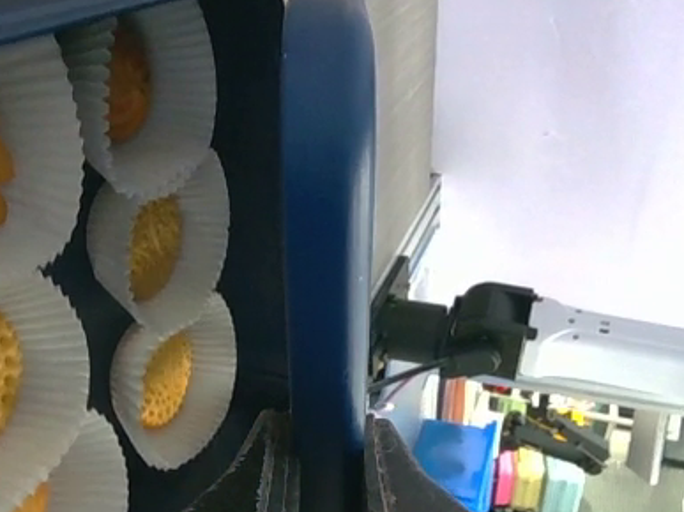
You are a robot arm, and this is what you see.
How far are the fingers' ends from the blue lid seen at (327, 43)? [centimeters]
8.2 cm
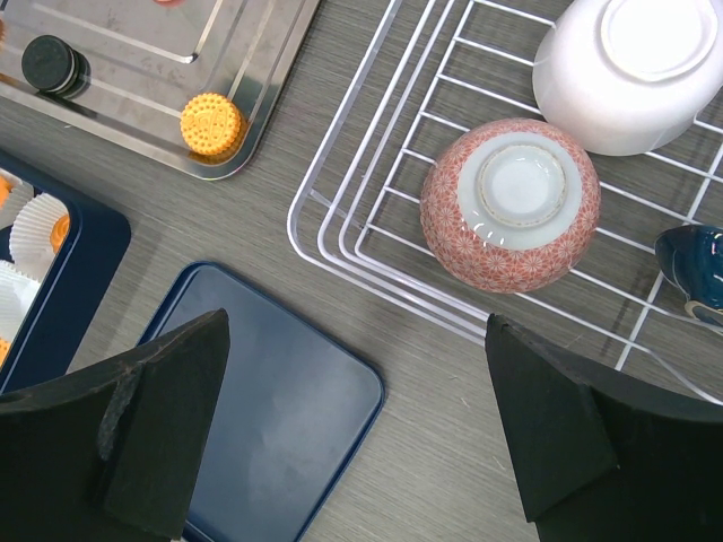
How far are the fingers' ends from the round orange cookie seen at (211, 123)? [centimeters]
26.4 cm
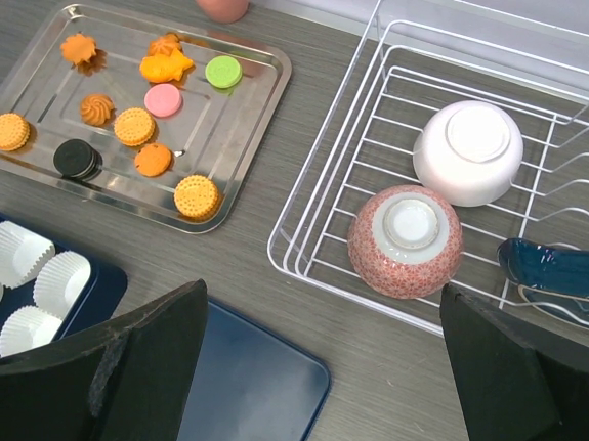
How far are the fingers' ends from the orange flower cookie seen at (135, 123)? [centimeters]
43.0 cm
